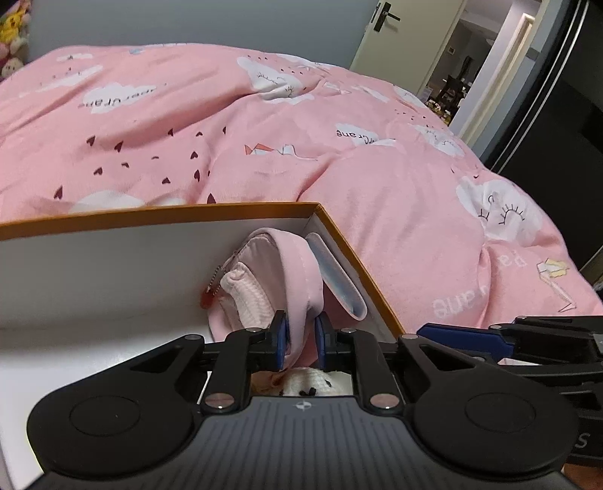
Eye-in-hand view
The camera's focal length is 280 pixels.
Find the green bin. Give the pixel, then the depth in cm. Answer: I can't find the green bin in this picture.
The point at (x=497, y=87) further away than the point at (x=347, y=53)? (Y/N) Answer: Y
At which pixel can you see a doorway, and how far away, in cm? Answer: (x=452, y=75), 352 cm
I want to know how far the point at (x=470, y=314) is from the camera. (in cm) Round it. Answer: 22 cm
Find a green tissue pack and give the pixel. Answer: I'd need a view that shows the green tissue pack, and this one doesn't.
